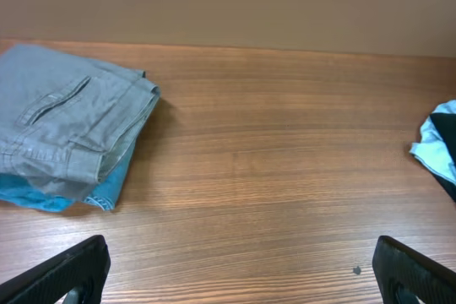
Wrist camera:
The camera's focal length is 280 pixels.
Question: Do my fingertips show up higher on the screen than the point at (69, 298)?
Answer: yes

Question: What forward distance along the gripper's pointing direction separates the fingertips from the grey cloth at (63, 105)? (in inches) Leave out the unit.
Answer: 12.3

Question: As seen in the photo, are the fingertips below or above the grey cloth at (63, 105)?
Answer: below

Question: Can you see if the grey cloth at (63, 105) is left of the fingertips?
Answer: yes

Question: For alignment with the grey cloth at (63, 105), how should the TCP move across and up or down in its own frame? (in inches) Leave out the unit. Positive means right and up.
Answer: (-10.3, -1.5)

